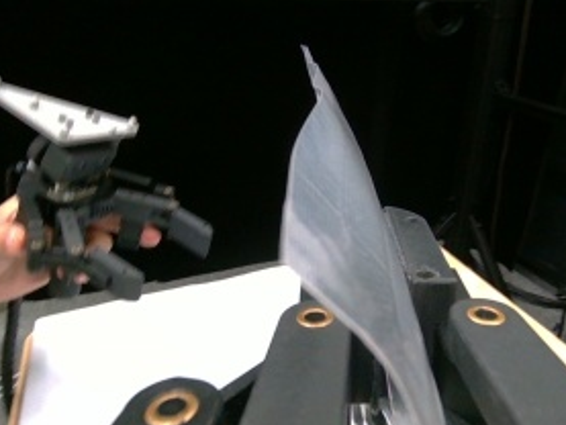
whats closer to the camera the point at column 509, row 376 or the point at column 350, row 103
The point at column 509, row 376
Distance between the point at column 3, row 160 and the point at column 336, row 334 please
Roughly 124.9 centimeters
How far is the point at column 213, row 268 from where the picture was taken?
Roughly 140.9 centimeters
What is the distance between the camera and the point at column 475, row 376?
Roughly 5.8 centimeters
